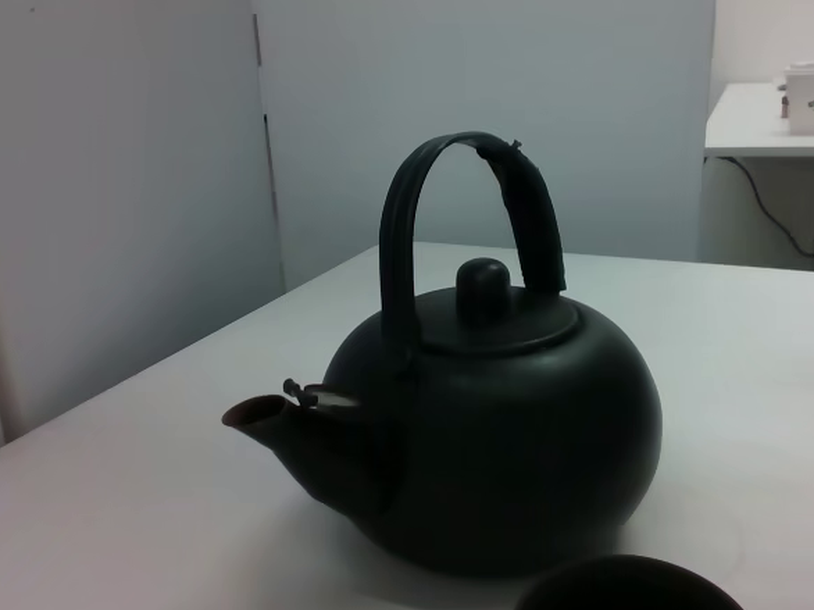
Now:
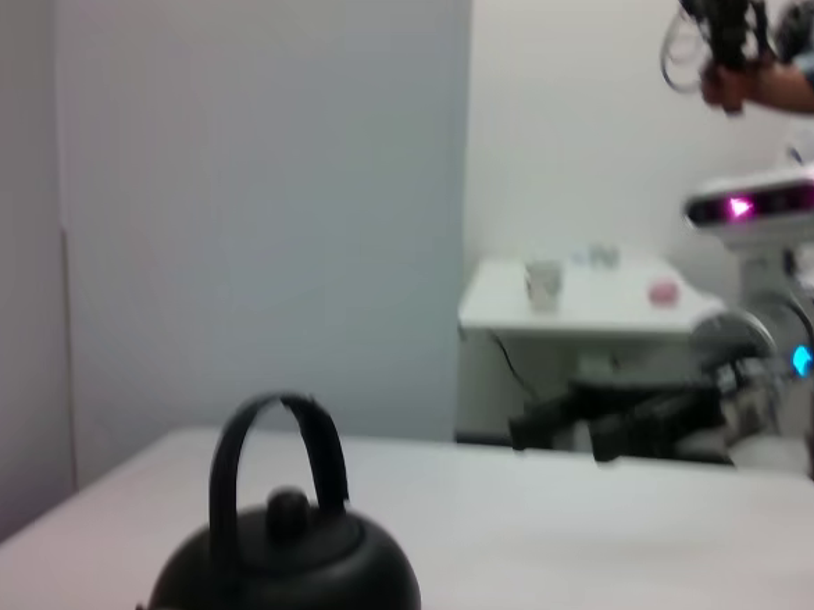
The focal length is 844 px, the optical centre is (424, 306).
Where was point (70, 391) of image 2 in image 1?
[274, 201]
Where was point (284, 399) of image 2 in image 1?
[478, 147]
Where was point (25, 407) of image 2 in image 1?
[226, 212]
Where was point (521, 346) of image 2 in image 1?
[773, 181]
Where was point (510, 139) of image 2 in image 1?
out of view
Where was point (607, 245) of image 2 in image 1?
out of view
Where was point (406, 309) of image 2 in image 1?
[641, 96]
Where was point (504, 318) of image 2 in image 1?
[756, 142]
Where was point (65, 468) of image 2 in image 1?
[274, 282]
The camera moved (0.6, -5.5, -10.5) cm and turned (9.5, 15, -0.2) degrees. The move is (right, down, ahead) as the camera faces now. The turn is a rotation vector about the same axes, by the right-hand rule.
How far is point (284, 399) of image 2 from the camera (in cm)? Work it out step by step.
Same point in image 1: (478, 147)
Lens distortion: small
With the camera's turn undone = (478, 147) rotated by (-9.5, -15, 0.2) degrees = (256, 288)
Disparity in y = 288 − 399 = -111 px
Pixels from centre = 288 − 306 = -18 px
Depth = (focal length × move down − pixels from centre × move ahead) ÷ disparity = (844 × (-5.5) − (-18) × (-10.5)) ÷ (-111) = (-4642 − 189) ÷ (-111) = -4831 ÷ (-111) = 43.5 cm
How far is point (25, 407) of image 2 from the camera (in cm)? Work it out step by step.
Same point in image 1: (226, 212)
Lens distortion: small
With the camera's turn undone = (226, 212) rotated by (-9.5, -15, 0.2) degrees = (-27, 350)
Disparity in y = 350 − 407 = -57 px
Pixels from centre = 350 − 306 = 44 px
Depth = (focal length × move down − pixels from centre × move ahead) ÷ disparity = (844 × (-5.5) − 44 × (-10.5)) ÷ (-57) = (-4642 − (-462)) ÷ (-57) = -4180 ÷ (-57) = 73.3 cm
